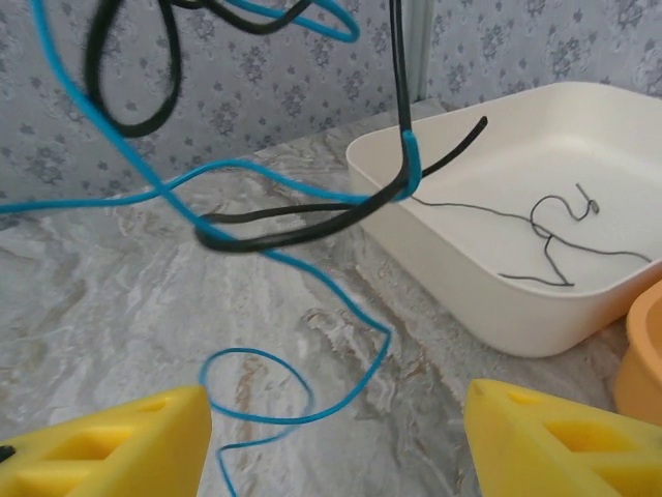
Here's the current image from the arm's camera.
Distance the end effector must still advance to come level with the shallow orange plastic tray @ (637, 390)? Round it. 0.09 m.
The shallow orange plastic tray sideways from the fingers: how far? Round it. 0.16 m to the right.
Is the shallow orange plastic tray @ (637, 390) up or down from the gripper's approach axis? Down.
